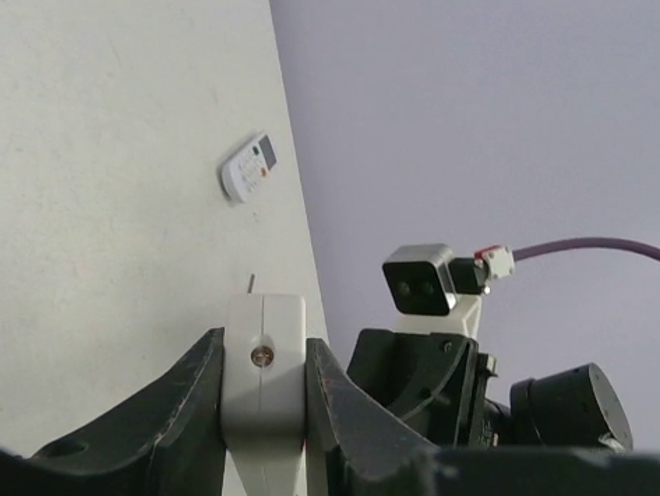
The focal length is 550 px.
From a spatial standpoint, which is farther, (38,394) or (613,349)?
(613,349)

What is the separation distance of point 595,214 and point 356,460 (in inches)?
29.93

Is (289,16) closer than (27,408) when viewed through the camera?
No

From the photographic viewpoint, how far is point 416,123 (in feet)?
2.64

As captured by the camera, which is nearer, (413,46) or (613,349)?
(613,349)

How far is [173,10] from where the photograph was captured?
0.54m

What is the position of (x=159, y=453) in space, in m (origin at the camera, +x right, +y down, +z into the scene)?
(-0.022, 0.027, 0.069)

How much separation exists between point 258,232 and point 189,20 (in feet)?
0.78

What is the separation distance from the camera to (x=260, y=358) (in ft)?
0.41

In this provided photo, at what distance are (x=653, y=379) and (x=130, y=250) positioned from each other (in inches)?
26.75

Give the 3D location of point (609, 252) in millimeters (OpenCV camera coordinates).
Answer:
(361, 7, 741)

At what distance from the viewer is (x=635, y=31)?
0.72m

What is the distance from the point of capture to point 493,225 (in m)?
0.78

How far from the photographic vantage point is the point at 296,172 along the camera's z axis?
0.81 m

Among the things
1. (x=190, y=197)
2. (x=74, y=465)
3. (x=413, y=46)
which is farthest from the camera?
(x=413, y=46)

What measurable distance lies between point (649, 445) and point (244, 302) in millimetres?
784

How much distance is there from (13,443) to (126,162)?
0.23 metres

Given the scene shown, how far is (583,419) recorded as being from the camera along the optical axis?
33.3 centimetres

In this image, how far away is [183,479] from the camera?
83 mm

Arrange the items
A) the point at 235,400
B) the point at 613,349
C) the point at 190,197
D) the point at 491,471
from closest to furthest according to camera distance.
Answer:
1. the point at 491,471
2. the point at 235,400
3. the point at 190,197
4. the point at 613,349

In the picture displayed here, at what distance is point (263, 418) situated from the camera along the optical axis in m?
0.12

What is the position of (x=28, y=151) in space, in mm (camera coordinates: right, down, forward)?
(-189, -61, 333)

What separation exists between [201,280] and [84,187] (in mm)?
158
